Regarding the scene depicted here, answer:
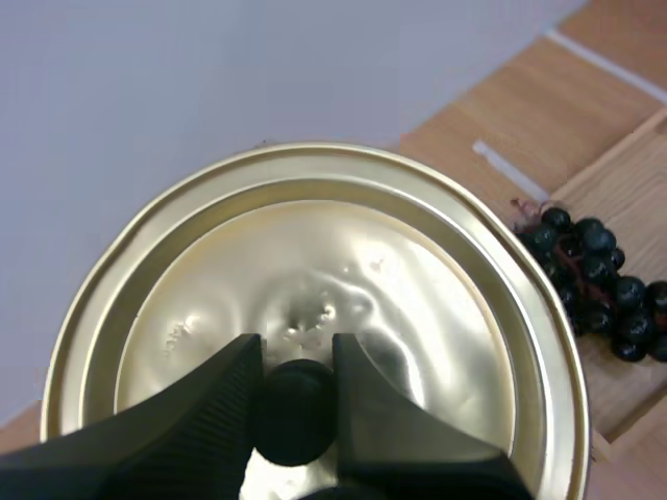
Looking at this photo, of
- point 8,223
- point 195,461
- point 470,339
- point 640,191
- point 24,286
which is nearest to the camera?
point 195,461

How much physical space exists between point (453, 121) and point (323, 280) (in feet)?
1.083

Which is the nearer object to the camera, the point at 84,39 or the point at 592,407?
the point at 84,39

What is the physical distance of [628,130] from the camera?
37.6 cm

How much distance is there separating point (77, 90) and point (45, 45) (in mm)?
23

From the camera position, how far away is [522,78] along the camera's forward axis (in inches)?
16.63

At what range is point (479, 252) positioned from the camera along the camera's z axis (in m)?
0.134

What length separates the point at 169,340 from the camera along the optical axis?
14.5 centimetres

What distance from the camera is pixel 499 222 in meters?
0.134

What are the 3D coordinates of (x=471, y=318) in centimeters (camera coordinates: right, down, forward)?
(4.4, 2.4, 13.8)

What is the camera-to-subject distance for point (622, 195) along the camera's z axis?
0.343 meters

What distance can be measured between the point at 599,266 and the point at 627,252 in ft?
0.251

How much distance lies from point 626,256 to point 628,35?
0.261 metres

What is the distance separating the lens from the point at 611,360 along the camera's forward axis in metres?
0.292

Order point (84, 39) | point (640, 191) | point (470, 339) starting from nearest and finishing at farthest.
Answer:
point (470, 339), point (84, 39), point (640, 191)

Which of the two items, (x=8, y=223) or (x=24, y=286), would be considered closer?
(x=8, y=223)

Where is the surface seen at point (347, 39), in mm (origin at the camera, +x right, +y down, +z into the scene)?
(5, -147, 283)

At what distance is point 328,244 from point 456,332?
0.176 feet

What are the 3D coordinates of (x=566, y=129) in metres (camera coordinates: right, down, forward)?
(0.218, -0.116, 0.388)

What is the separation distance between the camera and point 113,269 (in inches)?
5.76

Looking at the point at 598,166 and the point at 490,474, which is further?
the point at 598,166

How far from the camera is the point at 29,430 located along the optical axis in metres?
0.352

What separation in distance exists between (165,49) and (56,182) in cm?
10.0
